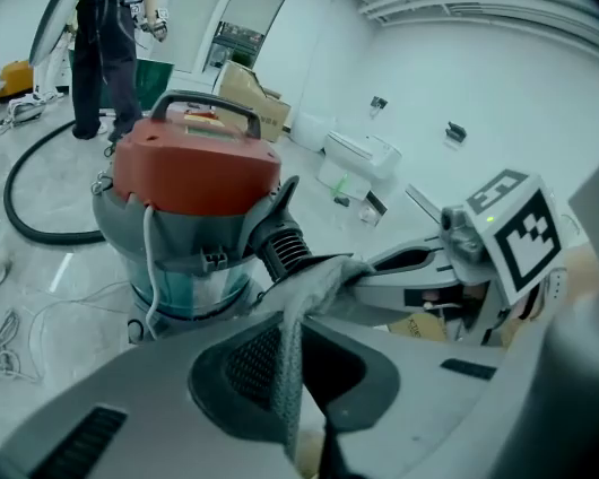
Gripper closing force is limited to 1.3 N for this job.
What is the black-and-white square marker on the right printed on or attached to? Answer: The marker is on a white, box-shaped block.
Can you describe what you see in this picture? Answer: A red and grey vacuum cleaner with a black hose stands on a shiny pale floor in a white-walled room, with a grey cloth and a marker block in front and a person standing behind.
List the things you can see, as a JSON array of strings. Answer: ["vacuum cleaner", "black hose", "grey cloth", "block with black-and-white markers", "cardboard box", "person", "white cable"]
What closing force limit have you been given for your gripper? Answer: My gripper's closing force is limited to 1.3 N.
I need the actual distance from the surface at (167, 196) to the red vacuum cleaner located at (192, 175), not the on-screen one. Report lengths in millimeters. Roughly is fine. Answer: 29
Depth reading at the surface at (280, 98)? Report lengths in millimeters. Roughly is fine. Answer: 2201
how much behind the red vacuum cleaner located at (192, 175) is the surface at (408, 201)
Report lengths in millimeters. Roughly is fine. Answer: 563
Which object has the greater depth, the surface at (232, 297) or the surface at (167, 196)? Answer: surface at (232, 297)
